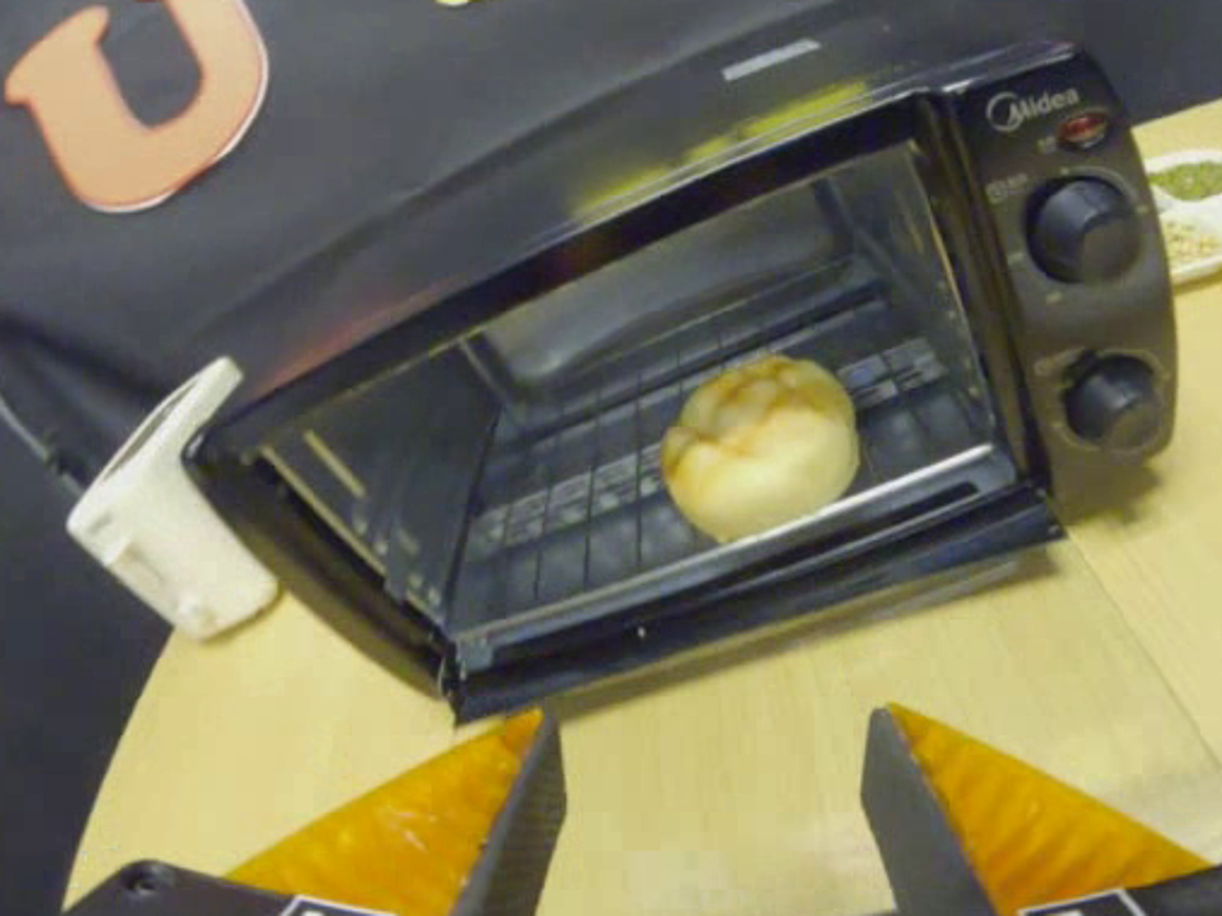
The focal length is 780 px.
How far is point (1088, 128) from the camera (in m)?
0.206
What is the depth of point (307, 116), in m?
0.652
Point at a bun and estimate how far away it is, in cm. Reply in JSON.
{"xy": [760, 444], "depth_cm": 32.8}
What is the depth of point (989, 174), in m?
0.216
